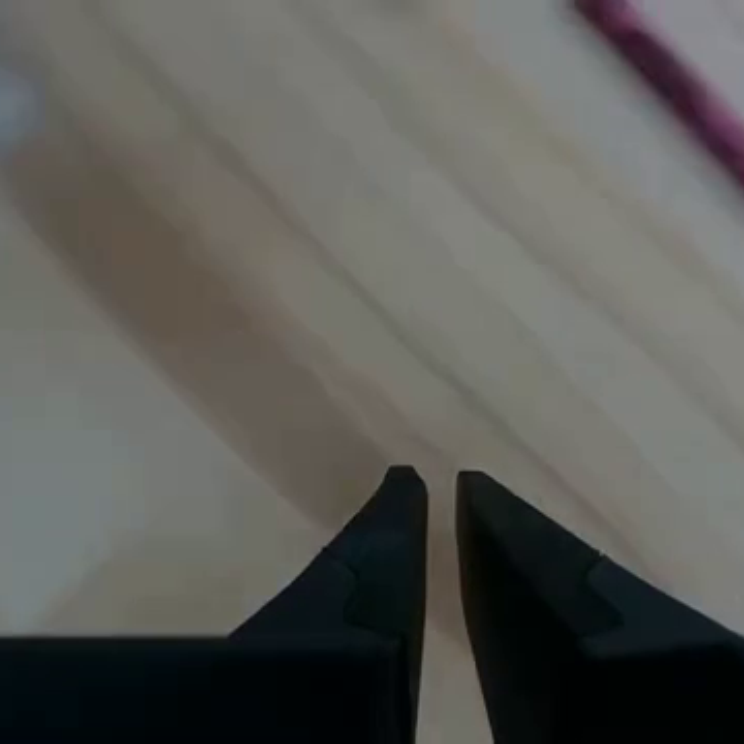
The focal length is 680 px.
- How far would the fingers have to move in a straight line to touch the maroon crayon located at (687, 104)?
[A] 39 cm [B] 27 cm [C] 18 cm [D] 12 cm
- D
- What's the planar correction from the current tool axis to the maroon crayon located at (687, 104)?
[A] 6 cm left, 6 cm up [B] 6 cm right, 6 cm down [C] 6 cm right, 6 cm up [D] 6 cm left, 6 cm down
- C
